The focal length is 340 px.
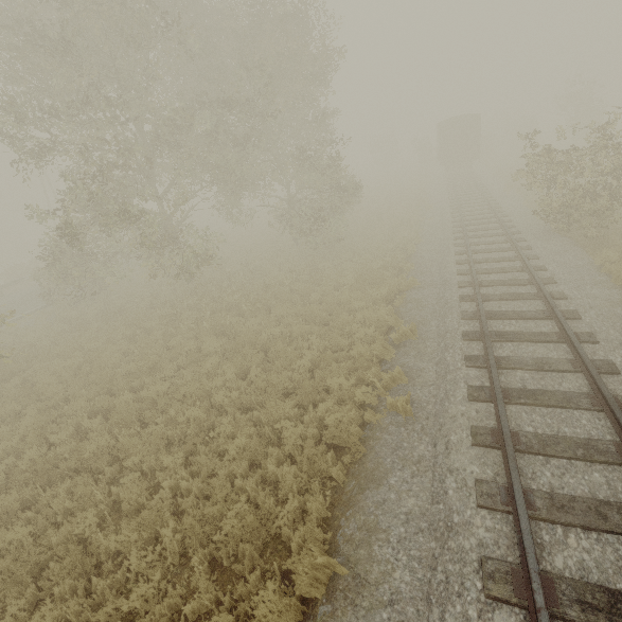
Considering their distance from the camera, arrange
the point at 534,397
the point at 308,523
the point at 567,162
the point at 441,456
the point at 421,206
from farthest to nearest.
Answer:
the point at 421,206
the point at 567,162
the point at 534,397
the point at 441,456
the point at 308,523

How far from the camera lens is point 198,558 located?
5051mm

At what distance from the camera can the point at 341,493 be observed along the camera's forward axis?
5.74 m

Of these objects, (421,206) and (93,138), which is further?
(421,206)

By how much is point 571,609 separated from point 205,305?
1249 cm

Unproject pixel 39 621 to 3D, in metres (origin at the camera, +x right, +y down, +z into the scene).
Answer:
(-3.69, 4.21, 4.54)

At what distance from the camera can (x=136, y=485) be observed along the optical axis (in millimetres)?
6237

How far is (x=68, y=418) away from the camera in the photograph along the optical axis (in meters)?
8.99

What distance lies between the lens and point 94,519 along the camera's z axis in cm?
574

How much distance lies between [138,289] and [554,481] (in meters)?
19.0

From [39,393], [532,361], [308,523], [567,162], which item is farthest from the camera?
[567,162]

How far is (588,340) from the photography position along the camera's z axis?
23.6ft

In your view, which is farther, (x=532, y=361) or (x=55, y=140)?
(x=55, y=140)

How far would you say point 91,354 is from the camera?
11.2m

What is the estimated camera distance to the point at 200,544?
538 centimetres

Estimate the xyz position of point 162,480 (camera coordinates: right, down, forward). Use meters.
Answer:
(-2.91, 3.30, 6.57)

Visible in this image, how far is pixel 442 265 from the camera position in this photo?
12792 mm

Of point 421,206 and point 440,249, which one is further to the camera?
point 421,206

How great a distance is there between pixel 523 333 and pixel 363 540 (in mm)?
5785

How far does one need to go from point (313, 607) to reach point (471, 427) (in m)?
3.47

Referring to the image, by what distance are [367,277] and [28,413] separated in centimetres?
1193

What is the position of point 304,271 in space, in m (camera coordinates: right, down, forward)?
(-0.31, -1.78, 15.25)

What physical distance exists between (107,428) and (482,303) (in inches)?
394
